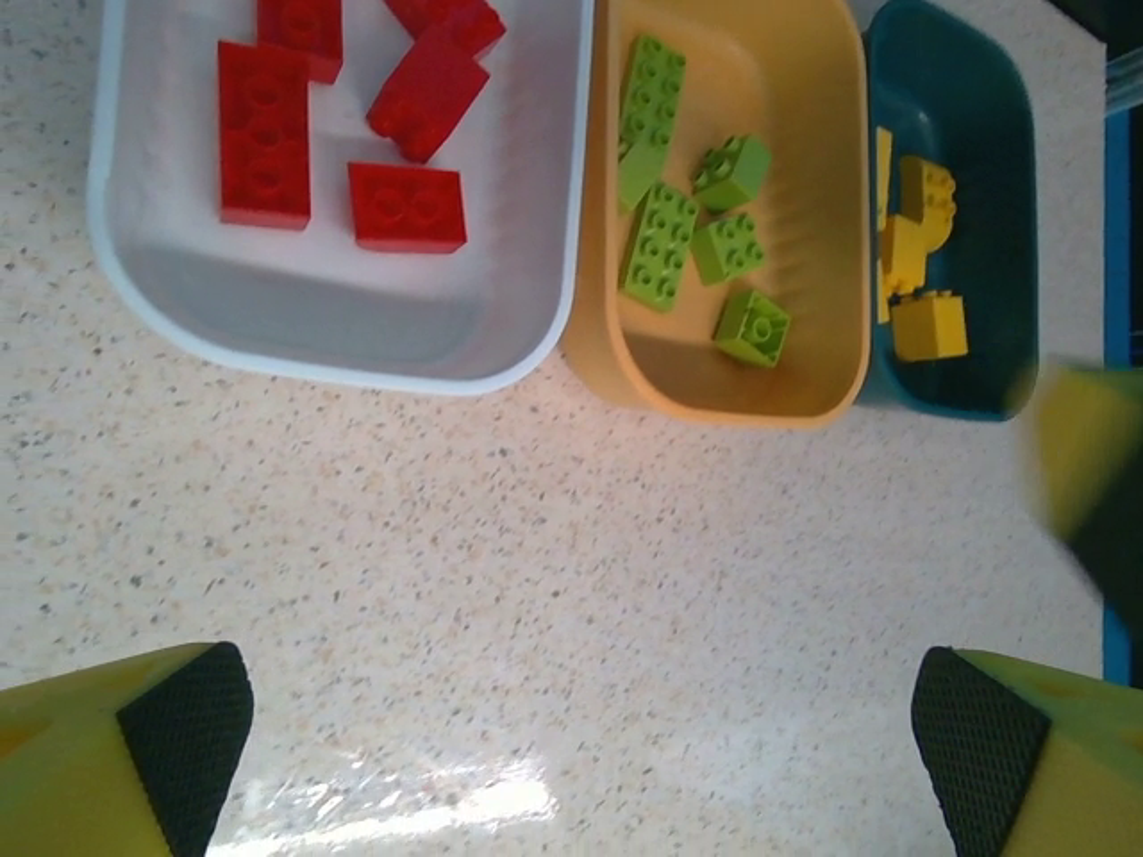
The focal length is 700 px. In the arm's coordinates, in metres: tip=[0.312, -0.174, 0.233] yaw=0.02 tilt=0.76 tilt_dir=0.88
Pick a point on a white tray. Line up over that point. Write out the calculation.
White tray: at (340, 365)
Going straight down, the gripper lands at: (298, 548)
Error right in the picture ≈ 0.001 m
Error up in the picture ≈ 0.067 m
Picture right, in the arm's axes = (cos(yaw), sin(yaw)) = (cos(0.02), sin(0.02)) = (1.000, 0.020)
Picture up, in the arm's axes = (-sin(yaw), cos(yaw)) = (-0.020, 1.000)
Move = error right · picture right + error up · picture up = 0.001 · (1.000, 0.020) + 0.067 · (-0.020, 1.000) = (0.000, 0.067) m
Goal = tip + move = (0.312, -0.174) + (0.000, 0.067) = (0.312, -0.107) m
Distance to move = √(0.000² + 0.067²) = 0.067 m
Lined up to begin with (within 0.02 m)? 0.067 ≥ 0.02, so no
